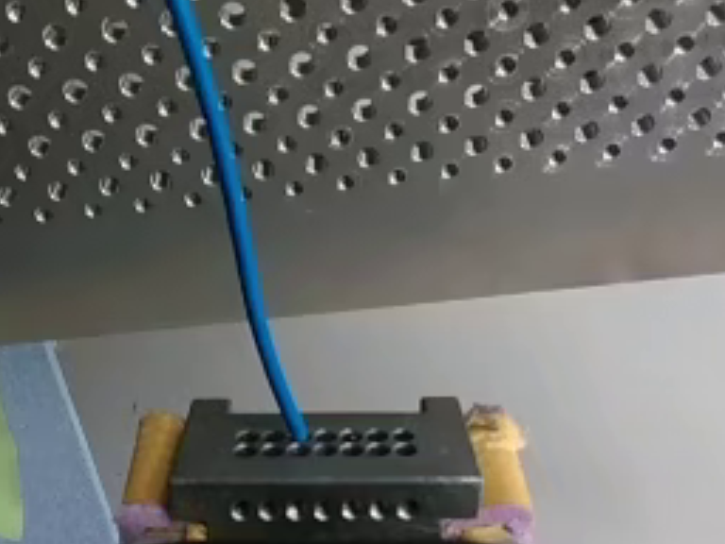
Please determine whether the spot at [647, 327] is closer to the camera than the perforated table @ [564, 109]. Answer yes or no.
No
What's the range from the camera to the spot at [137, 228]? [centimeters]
33.7
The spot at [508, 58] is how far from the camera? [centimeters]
30.1
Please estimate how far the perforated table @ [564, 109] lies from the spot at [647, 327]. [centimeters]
12.9
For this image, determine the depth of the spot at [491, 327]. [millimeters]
393
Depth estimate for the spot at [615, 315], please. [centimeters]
39.0
